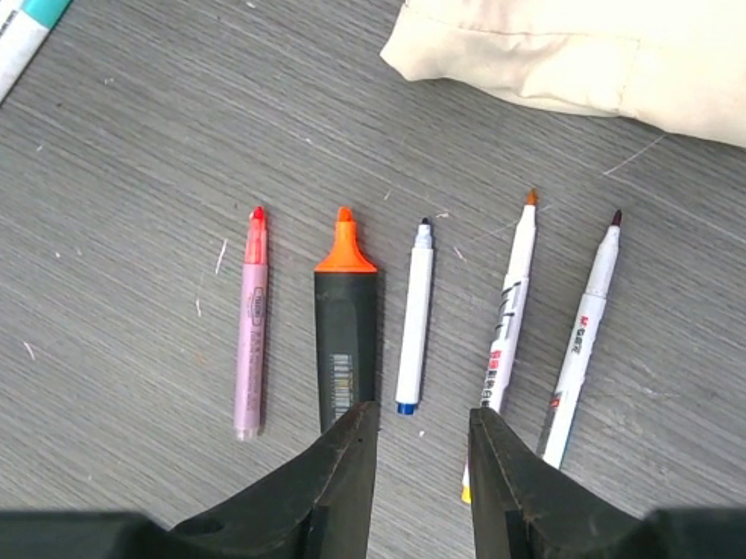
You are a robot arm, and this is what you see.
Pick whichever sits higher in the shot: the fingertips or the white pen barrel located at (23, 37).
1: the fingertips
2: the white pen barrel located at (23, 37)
2
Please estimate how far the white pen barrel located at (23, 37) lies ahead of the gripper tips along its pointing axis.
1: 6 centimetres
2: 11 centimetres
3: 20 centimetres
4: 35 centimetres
3
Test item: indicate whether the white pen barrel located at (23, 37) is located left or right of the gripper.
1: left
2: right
1
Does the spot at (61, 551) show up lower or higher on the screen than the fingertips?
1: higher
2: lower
2
